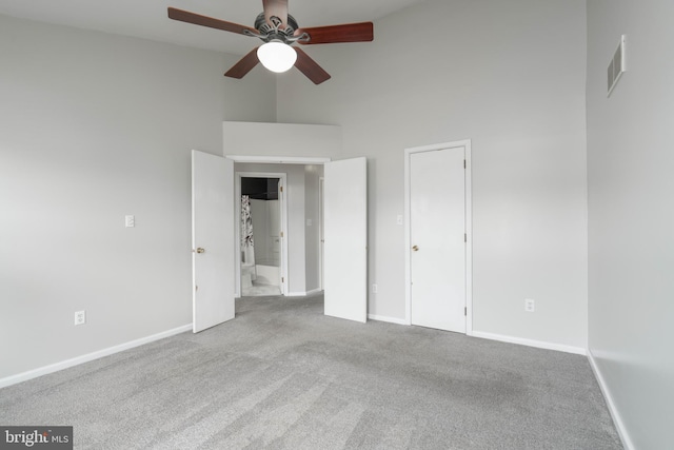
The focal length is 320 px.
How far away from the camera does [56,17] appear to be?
8.98ft

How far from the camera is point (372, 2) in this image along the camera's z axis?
3.50 meters

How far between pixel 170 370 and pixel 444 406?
2.20 metres

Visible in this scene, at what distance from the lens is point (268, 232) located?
7266 mm

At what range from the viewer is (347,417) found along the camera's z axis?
6.56 ft

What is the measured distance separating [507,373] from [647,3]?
97.7 inches

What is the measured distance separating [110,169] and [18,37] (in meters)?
1.18

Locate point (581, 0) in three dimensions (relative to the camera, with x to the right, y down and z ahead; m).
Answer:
(2.20, -2.02, 2.86)

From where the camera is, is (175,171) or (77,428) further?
(175,171)

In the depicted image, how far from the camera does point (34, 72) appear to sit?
268 centimetres

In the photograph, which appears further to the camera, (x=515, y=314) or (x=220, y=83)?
(x=220, y=83)

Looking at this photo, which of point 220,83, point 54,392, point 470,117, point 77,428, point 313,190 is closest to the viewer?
point 77,428

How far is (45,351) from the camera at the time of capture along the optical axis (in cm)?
271

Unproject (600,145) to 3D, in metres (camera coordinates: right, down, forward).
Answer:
(1.98, -0.59, 2.39)

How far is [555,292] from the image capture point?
2.99 m

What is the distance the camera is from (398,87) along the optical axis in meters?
3.84

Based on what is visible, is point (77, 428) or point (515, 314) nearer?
point (77, 428)

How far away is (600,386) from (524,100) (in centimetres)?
251

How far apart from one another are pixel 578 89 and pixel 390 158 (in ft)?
6.23

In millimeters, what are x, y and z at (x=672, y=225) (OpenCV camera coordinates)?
(1293, 0, 1228)

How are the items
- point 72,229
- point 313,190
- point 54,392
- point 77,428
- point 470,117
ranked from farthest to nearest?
point 313,190
point 470,117
point 72,229
point 54,392
point 77,428

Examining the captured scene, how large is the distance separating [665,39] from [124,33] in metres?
4.12

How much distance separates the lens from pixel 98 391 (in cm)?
238
